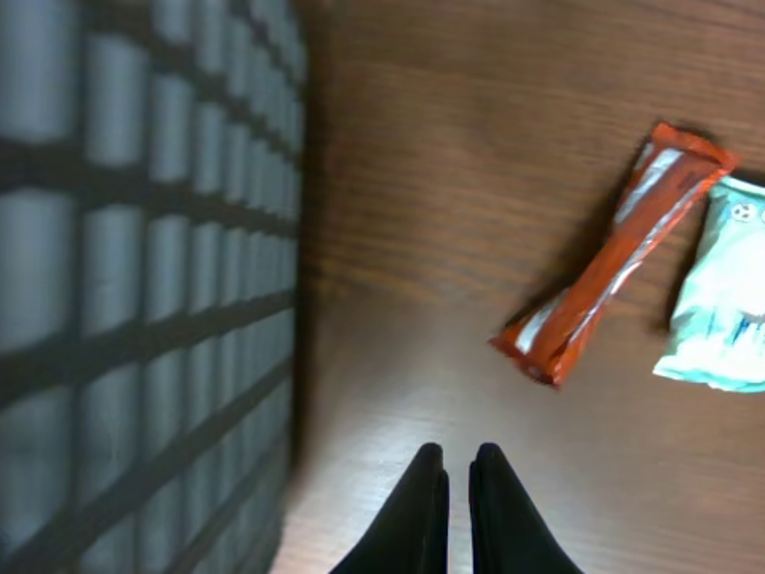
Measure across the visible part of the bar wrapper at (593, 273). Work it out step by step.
Real span ≈ 17.0 cm
Endpoints: (519, 367), (701, 139)
Span in pixels = √((701 - 519)² + (367 - 139)²) = 292 px
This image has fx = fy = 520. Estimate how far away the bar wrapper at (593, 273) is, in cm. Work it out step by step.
Depth = focal length × real span / span in pixels = 520 × 17.0 / 292 = 30.3 cm
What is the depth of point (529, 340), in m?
0.298
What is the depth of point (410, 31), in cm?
31.7
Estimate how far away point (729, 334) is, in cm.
28.5
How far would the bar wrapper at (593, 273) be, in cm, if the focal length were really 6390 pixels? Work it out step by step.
Depth = focal length × real span / span in pixels = 6390 × 17.0 / 292 = 372.0 cm
